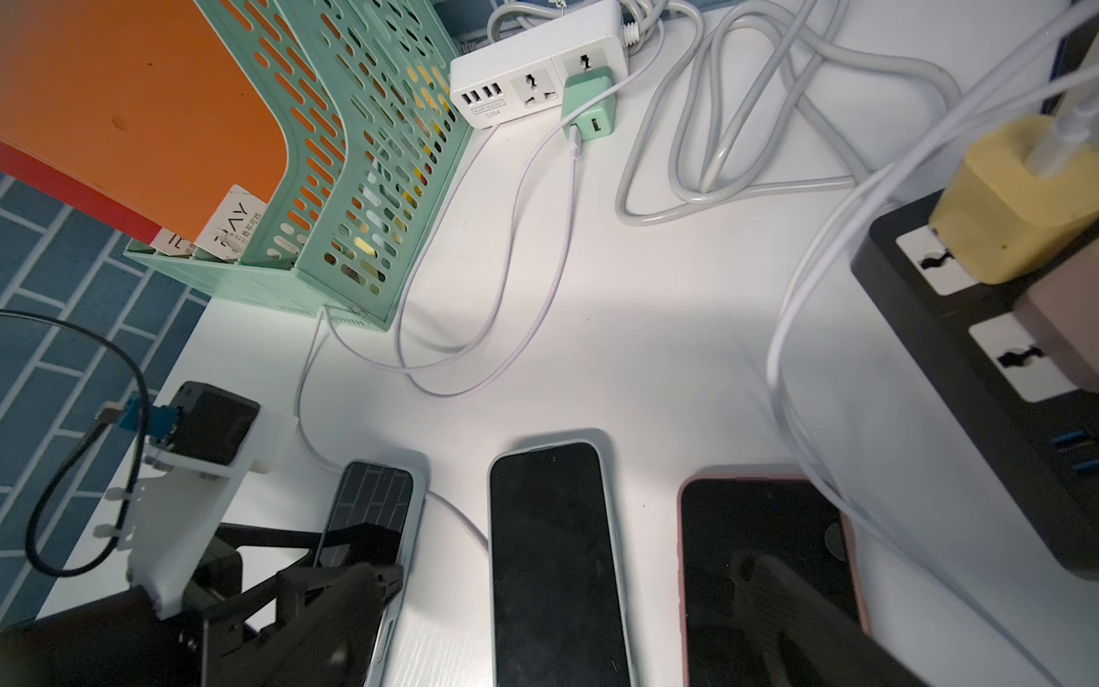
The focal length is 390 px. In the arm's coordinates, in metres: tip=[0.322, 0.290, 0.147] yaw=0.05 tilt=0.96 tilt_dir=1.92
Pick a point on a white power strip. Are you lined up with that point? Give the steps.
White power strip: at (505, 89)
Spot straight below the gripper: (648, 559)
Gap right in the picture: about -0.087 m
Gap up in the picture: about 0.359 m
Picture right, in the arm's axes = (cos(yaw), sin(yaw)) = (cos(0.05), sin(0.05)) = (0.999, 0.050)
Picture up, in the arm's axes = (-sin(yaw), cos(yaw)) = (-0.050, 0.999)
Move = gap right * picture right + gap up * picture up = -0.087 * (0.999, 0.050) + 0.359 * (-0.050, 0.999) = (-0.105, 0.354) m
Goal = tip + move = (0.322, 0.290) + (-0.105, 0.354) = (0.217, 0.644) m
Distance to move = sqrt((-0.105)^2 + 0.354^2) = 0.369 m
Lined up (within 0.02 m)? 0.369 >= 0.02, so no
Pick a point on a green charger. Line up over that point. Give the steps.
Green charger: at (585, 108)
Spot straight below the gripper: (648, 559)
Gap right in the picture: about -0.016 m
Gap up in the picture: about 0.312 m
Picture right, in the arm's axes = (cos(yaw), sin(yaw)) = (cos(0.05), sin(0.05)) = (0.999, 0.050)
Picture up, in the arm's axes = (-sin(yaw), cos(yaw)) = (-0.050, 0.999)
Move = gap right * picture right + gap up * picture up = -0.016 * (0.999, 0.050) + 0.312 * (-0.050, 0.999) = (-0.032, 0.311) m
Goal = tip + move = (0.322, 0.290) + (-0.032, 0.311) = (0.290, 0.601) m
Distance to move = sqrt((-0.032)^2 + 0.311^2) = 0.313 m
Lined up before moving (within 0.02 m)? 0.313 >= 0.02, so no
